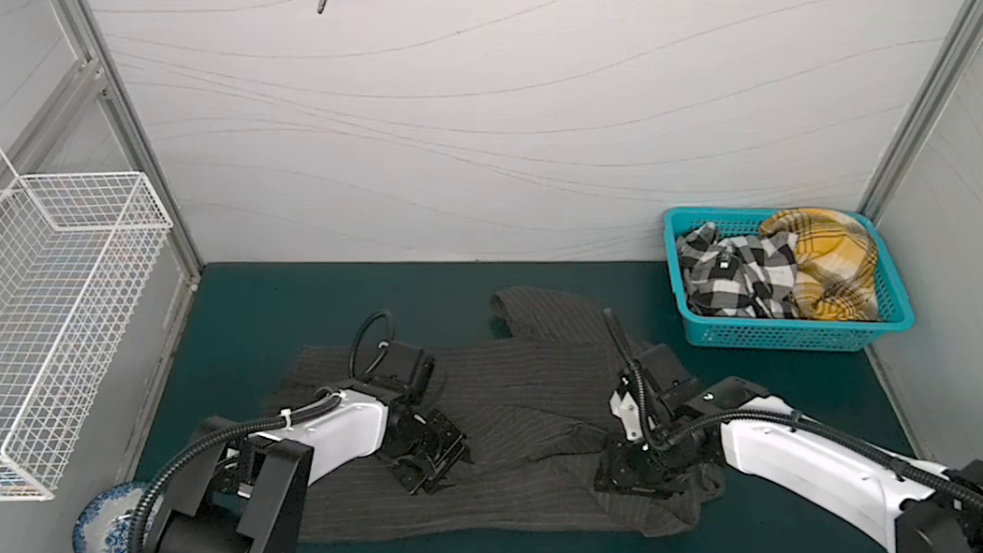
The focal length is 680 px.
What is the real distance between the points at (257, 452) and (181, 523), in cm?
7.4
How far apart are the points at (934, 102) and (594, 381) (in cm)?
65.0
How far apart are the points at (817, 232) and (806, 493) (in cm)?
66.5
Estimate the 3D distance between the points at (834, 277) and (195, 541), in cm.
99.1
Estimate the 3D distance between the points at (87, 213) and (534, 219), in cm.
67.6
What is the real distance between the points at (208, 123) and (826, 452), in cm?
96.0
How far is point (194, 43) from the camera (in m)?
0.957
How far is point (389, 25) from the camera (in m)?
0.942
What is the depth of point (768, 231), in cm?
117.1
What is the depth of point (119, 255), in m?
0.716
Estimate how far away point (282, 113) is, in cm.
104.1
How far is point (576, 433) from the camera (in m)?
0.972
